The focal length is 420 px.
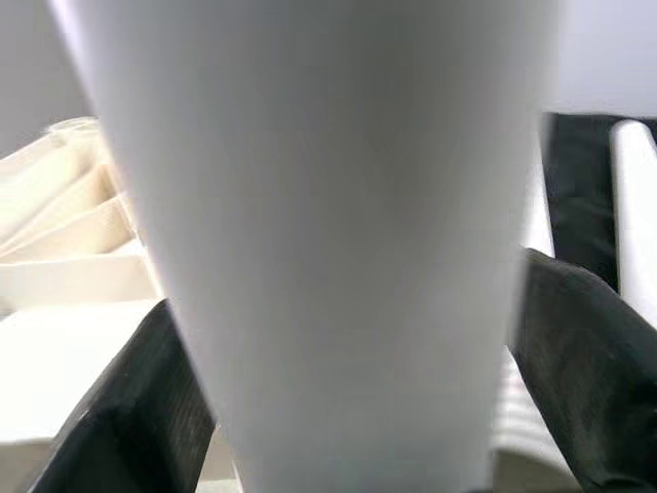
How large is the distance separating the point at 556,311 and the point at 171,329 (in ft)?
0.212

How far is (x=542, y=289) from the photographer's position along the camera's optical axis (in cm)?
7.2

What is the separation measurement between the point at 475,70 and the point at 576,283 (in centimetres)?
4.6

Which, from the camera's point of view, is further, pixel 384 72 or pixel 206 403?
pixel 206 403

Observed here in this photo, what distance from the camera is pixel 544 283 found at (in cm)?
7.2

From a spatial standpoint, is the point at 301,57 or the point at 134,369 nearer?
the point at 301,57

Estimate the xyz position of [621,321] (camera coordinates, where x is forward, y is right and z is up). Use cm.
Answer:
(6.3, 4.5, -1.2)

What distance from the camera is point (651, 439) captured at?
2.18 inches

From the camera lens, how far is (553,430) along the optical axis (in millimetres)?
71

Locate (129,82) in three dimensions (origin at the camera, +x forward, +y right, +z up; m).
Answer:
(0.042, -0.021, 0.016)

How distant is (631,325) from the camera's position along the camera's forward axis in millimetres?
62

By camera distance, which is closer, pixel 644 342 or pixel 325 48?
pixel 325 48

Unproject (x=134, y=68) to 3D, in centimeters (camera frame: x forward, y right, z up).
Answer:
(4.2, -2.0, 1.7)

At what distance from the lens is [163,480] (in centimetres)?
6.1

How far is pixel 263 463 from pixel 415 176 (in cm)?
5.5

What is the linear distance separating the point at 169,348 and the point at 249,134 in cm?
4.1

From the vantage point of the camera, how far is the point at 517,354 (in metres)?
0.079

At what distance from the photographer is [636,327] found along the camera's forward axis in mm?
62

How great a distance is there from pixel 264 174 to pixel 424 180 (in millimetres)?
16

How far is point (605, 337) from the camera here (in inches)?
2.48

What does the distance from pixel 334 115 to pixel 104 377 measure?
2.07 inches
